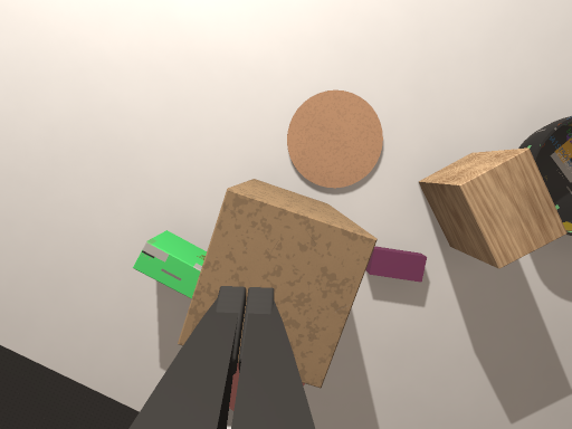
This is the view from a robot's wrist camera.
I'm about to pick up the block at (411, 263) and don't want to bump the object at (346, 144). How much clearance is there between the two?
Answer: around 6.5cm
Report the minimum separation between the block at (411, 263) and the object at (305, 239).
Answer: around 5.5cm
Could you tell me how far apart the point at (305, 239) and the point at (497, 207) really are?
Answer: around 18.4cm
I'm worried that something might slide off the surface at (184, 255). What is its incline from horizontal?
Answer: around 89 deg
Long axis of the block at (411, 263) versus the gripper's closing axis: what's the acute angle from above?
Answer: around 6 deg
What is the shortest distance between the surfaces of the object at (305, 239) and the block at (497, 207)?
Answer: around 9.2cm
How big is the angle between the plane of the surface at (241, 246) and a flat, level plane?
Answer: around 0 deg
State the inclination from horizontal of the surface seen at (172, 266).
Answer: around 0 deg
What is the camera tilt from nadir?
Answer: around 7 deg
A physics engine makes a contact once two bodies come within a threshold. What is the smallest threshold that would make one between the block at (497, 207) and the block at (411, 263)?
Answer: around 2.9cm
